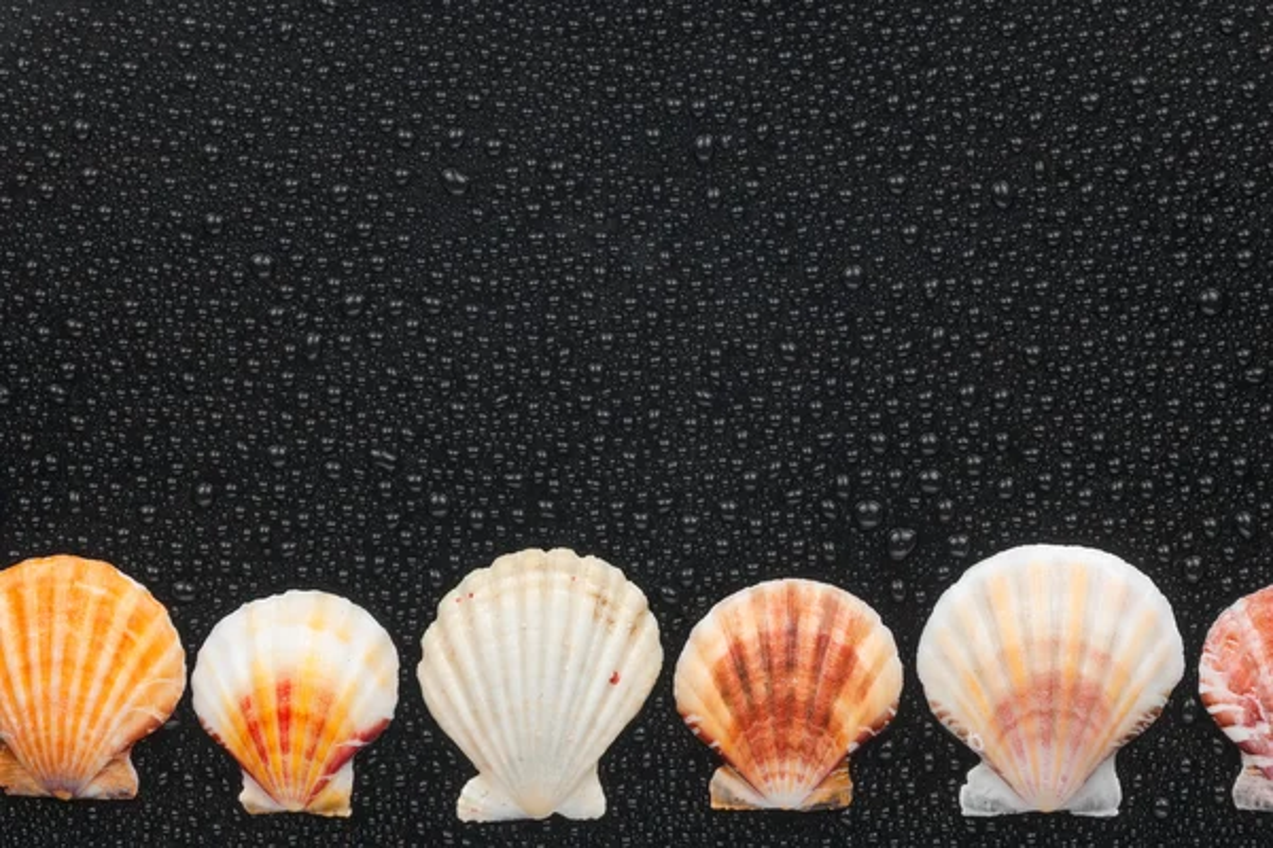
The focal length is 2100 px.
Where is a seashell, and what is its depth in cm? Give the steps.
Pixel: (537, 679)
Edges: (508, 819), (567, 550)
Size in pixels = √((567 - 508)² + (819 - 550)²) = 275 px
Physical size ≈ 5.2 cm
Depth = focal length × physical size / size in pixels = 2100 × 5.2 / 275 = 39.7 cm
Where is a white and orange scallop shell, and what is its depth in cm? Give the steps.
Pixel: (1049, 675)
Edges: (1010, 813), (1083, 548)
Size in pixels = √((1083 - 1010)² + (813 - 548)²) = 275 px
Physical size ≈ 5.2 cm
Depth = focal length × physical size / size in pixels = 2100 × 5.2 / 275 = 39.7 cm
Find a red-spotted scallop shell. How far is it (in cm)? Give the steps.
Pixel: (295, 696)
Edges: (289, 810), (302, 592)
Size in pixels = √((302 - 289)² + (810 - 592)²) = 218 px
Physical size ≈ 4.2 cm
Depth = focal length × physical size / size in pixels = 2100 × 4.2 / 218 = 40.5 cm
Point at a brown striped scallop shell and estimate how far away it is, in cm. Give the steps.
Pixel: (788, 692)
Edges: (750, 808), (822, 584)
Size in pixels = √((822 - 750)² + (808 - 584)²) = 235 px
Physical size ≈ 4.5 cm
Depth = focal length × physical size / size in pixels = 2100 × 4.5 / 235 = 40.2 cm
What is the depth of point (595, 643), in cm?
39.8
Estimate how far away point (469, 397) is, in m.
0.406
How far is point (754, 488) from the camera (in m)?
0.403
